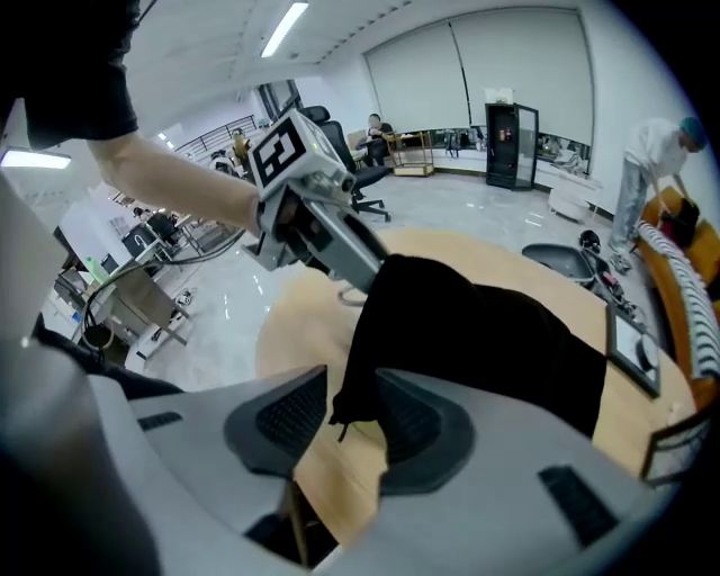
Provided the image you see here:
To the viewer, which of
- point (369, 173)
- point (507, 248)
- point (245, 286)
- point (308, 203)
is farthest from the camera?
point (245, 286)

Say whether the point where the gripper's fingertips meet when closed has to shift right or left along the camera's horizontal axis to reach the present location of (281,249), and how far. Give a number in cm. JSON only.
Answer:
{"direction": "left", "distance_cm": 6.4}

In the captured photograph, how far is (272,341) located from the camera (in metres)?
0.278

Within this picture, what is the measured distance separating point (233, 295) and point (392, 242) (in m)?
1.521

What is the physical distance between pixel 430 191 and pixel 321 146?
2.225 m

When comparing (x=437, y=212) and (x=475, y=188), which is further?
(x=475, y=188)

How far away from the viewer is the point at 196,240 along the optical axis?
260.4cm

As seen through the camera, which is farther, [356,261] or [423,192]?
[423,192]

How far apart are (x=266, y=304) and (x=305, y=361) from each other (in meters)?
1.066

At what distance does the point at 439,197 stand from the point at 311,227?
2.049 metres

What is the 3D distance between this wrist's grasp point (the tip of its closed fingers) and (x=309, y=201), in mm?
126

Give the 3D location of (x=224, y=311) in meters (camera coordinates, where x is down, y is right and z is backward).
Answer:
(0.203, -1.068, -1.234)

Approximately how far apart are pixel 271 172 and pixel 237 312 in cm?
136.1

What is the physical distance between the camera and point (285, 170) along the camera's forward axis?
11.6 cm

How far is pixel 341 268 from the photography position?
0.134 meters

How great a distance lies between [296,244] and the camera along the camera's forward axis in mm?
172

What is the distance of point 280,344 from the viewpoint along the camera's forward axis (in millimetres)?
268

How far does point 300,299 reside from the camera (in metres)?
0.336

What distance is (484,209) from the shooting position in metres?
1.263

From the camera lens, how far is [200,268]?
220.5 centimetres

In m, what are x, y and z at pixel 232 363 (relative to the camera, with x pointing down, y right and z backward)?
(0.473, -0.728, -0.865)

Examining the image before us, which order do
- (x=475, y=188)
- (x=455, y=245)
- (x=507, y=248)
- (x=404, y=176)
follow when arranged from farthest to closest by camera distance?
(x=404, y=176), (x=475, y=188), (x=507, y=248), (x=455, y=245)

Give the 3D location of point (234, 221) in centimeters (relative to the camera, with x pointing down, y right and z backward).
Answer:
(-8.0, -14.0, -17.3)

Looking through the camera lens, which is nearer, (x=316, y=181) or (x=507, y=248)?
(x=316, y=181)

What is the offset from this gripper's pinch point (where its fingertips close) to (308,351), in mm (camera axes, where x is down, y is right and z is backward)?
(46, -58, -141)

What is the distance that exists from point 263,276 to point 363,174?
47.85 inches

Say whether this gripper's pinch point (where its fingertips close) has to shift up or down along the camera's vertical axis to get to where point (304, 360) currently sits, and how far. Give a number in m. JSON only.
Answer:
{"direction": "down", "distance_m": 0.057}
